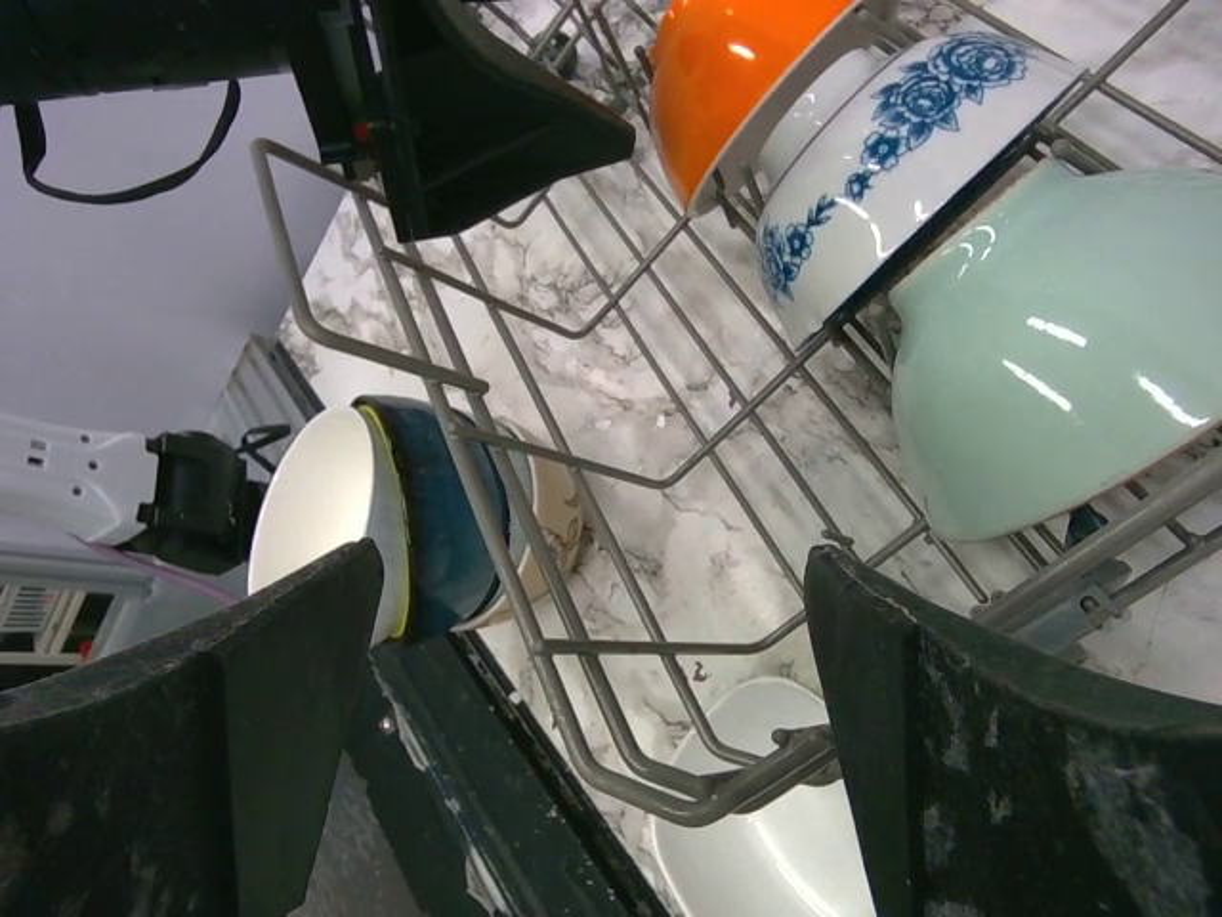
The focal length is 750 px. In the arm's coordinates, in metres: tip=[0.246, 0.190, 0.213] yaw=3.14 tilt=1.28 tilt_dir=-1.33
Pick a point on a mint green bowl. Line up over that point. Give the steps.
Mint green bowl: at (1058, 363)
Going straight down, the gripper lands at: (924, 633)
Error right in the picture ~ 0.079 m
Error up in the picture ~ 0.043 m
Picture right, in the arm's axes = (cos(yaw), sin(yaw)) = (cos(3.14), sin(3.14)) = (-1.000, 0.002)
Picture up, in the arm's axes = (-sin(yaw), cos(yaw)) = (-0.002, -1.000)
Move = error right * picture right + error up * picture up = 0.079 * (-1.000, 0.002) + 0.043 * (-0.002, -1.000) = (-0.079, -0.043) m
Target = tip + move = (0.246, 0.190) + (-0.079, -0.043) = (0.167, 0.147) m
Distance to move = sqrt((-0.079)**2 + (-0.043)**2) = 0.090 m
Lined up already (within 0.02 m)? 0.090 >= 0.02, so no
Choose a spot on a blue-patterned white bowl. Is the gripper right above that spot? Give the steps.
Blue-patterned white bowl: at (860, 182)
Going straight down, the gripper lands at: (924, 633)
Error right in the picture ~ 0.043 m (measured in the arm's xy plane; from this camera angle, the point appears left of the landing spot)
Error up in the picture ~ 0.110 m
Picture right, in the arm's axes = (cos(yaw), sin(yaw)) = (cos(3.14), sin(3.14)) = (-1.000, 0.002)
Picture up, in the arm's axes = (-sin(yaw), cos(yaw)) = (-0.002, -1.000)
Move = error right * picture right + error up * picture up = 0.043 * (-1.000, 0.002) + 0.110 * (-0.002, -1.000) = (-0.043, -0.110) m
Target = tip + move = (0.246, 0.190) + (-0.043, -0.110) = (0.203, 0.080) m
Distance to move = sqrt((-0.043)**2 + (-0.110)**2) = 0.118 m
Lined up (within 0.02 m)? 0.118 >= 0.02, so no
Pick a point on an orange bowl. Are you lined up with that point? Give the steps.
Orange bowl: at (722, 56)
Going straight down, the gripper lands at: (924, 633)
Error right in the picture ~ 0.002 m
Error up in the picture ~ 0.186 m
Picture right, in the arm's axes = (cos(yaw), sin(yaw)) = (cos(3.14), sin(3.14)) = (-1.000, 0.002)
Picture up, in the arm's axes = (-sin(yaw), cos(yaw)) = (-0.002, -1.000)
Move = error right * picture right + error up * picture up = 0.002 * (-1.000, 0.002) + 0.186 * (-0.002, -1.000) = (-0.002, -0.186) m
Target = tip + move = (0.246, 0.190) + (-0.002, -0.186) = (0.244, 0.004) m
Distance to move = sqrt((-0.002)**2 + (-0.186)**2) = 0.186 m
Lined up (within 0.02 m)? 0.186 >= 0.02, so no
